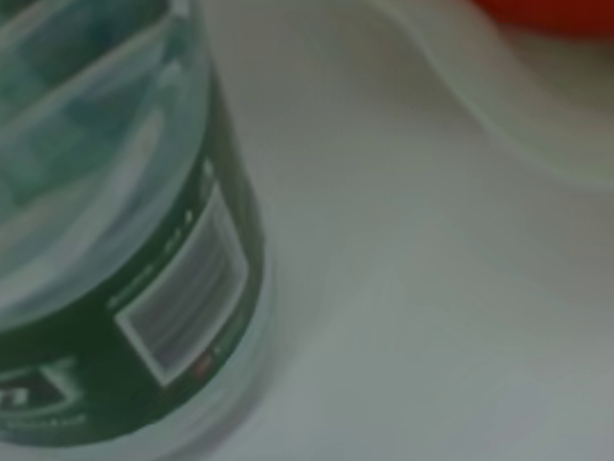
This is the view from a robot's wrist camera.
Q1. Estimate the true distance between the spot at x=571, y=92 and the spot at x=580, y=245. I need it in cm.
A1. It's about 2.8 centimeters.

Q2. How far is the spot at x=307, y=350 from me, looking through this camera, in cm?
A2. I'd estimate 23.0 centimeters.

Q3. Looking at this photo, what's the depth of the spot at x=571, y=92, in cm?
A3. Close to 24.4 centimeters.

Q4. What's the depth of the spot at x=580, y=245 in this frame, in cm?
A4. Around 23.3 centimeters.

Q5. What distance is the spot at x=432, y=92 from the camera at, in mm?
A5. Somewhere near 247 millimeters.

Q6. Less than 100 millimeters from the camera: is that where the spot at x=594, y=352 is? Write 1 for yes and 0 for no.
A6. 0

